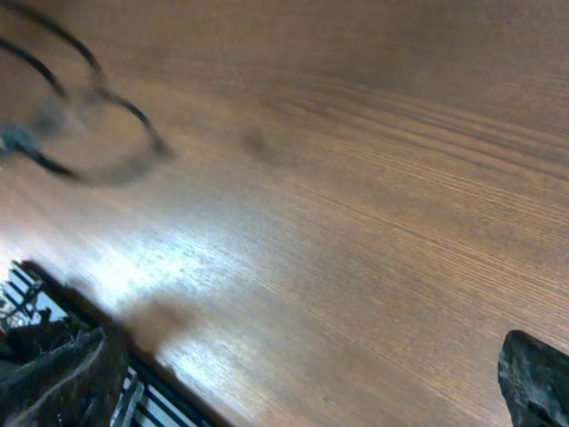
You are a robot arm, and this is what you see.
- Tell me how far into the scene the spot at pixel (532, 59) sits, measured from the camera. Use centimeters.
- 26.9 centimeters.
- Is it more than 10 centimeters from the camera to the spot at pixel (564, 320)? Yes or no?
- Yes.
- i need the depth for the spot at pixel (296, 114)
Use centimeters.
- 38.0 centimeters.
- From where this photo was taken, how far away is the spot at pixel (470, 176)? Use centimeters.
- 28.6 centimeters.
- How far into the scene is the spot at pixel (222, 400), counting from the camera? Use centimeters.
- 40.3 centimeters.
